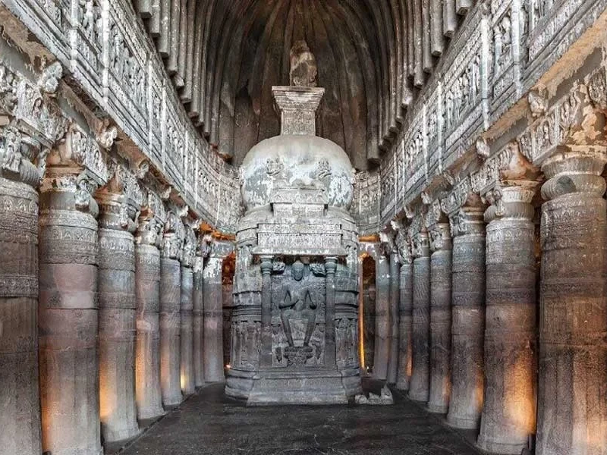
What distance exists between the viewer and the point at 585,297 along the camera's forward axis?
6.88 m

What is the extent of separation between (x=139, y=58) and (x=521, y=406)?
359 inches

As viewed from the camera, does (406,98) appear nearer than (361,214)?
Yes

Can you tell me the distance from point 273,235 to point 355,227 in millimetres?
2364

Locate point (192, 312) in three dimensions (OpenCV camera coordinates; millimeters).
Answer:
(-3125, 2377, 16476)

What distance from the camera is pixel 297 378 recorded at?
13289 mm

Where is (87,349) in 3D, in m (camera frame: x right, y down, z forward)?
(-2.98, 1.69, 8.09)

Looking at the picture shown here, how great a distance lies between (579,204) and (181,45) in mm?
10929

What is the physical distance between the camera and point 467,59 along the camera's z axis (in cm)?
1088

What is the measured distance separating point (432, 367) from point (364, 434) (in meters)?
3.31

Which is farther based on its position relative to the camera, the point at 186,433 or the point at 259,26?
the point at 259,26

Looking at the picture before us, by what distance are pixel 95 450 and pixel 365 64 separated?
16990 millimetres

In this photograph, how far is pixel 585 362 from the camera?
6.87m

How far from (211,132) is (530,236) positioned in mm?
12905

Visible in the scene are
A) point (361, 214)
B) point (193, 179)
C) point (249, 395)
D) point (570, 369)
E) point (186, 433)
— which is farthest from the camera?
point (361, 214)

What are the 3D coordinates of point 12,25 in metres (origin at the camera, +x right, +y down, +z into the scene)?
(-2.86, -1.99, 5.75)

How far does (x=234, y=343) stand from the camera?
14.6 metres

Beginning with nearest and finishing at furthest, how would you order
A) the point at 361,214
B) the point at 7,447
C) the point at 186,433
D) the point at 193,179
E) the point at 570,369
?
the point at 7,447 < the point at 570,369 < the point at 186,433 < the point at 193,179 < the point at 361,214

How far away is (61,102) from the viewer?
7328 mm

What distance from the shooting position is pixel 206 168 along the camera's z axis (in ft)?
60.7

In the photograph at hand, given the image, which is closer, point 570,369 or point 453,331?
point 570,369

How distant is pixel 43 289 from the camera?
25.7 feet

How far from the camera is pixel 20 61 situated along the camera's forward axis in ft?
20.1
